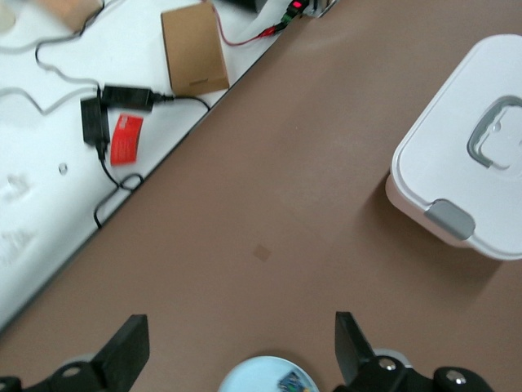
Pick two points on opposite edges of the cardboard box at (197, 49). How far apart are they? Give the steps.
Actual size ≈ 11.6 cm
Endpoints: (166, 55), (220, 45)
Size in the image = sqrt((220 - 166)^2 + (55 - 45)^2) = 55 px
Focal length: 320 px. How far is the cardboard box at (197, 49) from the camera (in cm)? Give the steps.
Depth = focal length * actual size / size in the image = 320 * 11.6 / 55 = 67.5 cm
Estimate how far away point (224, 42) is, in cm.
70.2
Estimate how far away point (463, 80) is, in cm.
48.9
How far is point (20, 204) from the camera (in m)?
0.643
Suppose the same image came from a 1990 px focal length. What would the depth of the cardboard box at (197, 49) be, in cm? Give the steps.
Depth = focal length * actual size / size in the image = 1990 * 11.6 / 55 = 419.7 cm
